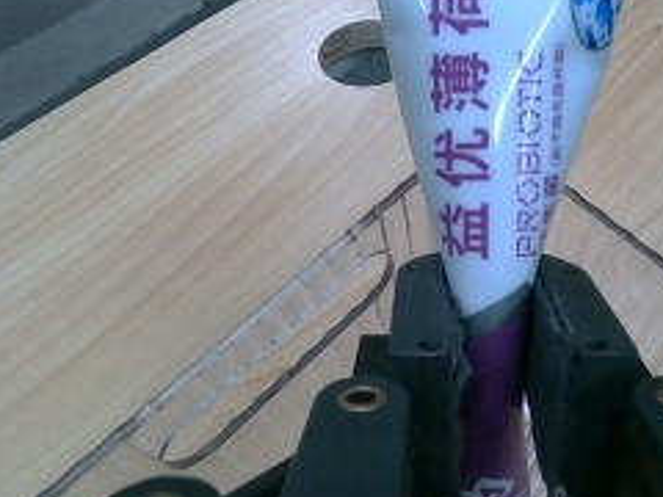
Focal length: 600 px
Estimate how far from the lens point (545, 37) is. (in m)
Answer: approx. 0.073 m
What's the depth of point (446, 401) in this frame? (in m)
Answer: approx. 0.076 m
Taking depth into account, what's the distance between point (252, 465) and point (625, 89)? (in m)
Answer: approx. 0.227 m
Is the distance from the camera to point (252, 465) smaller than the distance from the camera to point (429, 321)? (yes/no)
Answer: no
